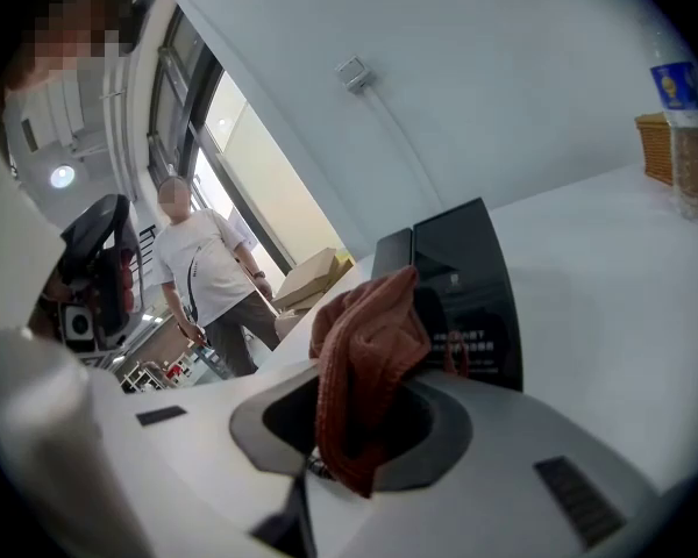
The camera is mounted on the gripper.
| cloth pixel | x=368, y=327 |
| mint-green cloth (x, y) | Not in view |
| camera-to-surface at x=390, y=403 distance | 3 in |
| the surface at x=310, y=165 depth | 21 in |
